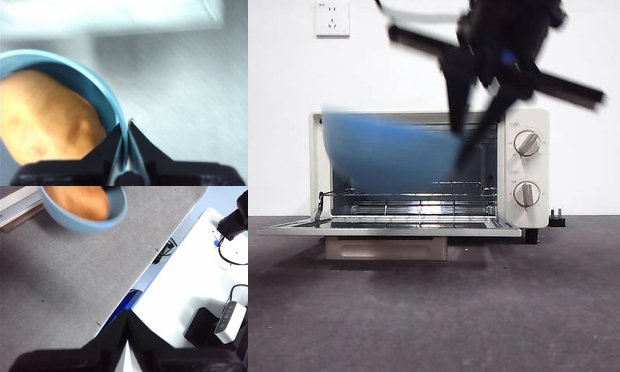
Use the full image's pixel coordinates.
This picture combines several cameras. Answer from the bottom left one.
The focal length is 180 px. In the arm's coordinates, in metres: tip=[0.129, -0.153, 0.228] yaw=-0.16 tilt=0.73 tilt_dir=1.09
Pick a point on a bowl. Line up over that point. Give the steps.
Bowl: pixel (85, 222)
Spot straight below the gripper: (94, 332)
Error right in the picture ≈ -0.034 m
Error up in the picture ≈ 0.141 m
Picture right, in the arm's axes = (cos(yaw), sin(yaw)) = (cos(-0.16), sin(-0.16)) = (0.987, -0.159)
Picture up, in the arm's axes = (-sin(yaw), cos(yaw)) = (0.159, 0.987)
Move = error right * picture right + error up * picture up = -0.034 * (0.987, -0.159) + 0.141 * (0.159, 0.987) = (-0.011, 0.145) m
New position = tip + move = (0.129, -0.153) + (-0.011, 0.145) = (0.118, -0.008) m
Length of the move = sqrt((-0.011)^2 + 0.145^2) = 0.145 m
Lined up before moving (within 0.02 m)? 0.145 >= 0.02, so no
